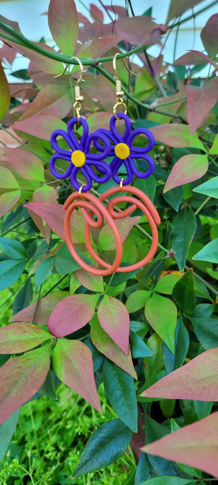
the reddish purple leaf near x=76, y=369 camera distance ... 5.6 in
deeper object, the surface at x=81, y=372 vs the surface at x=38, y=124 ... The surface at x=38, y=124
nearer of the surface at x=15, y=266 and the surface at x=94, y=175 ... The surface at x=94, y=175
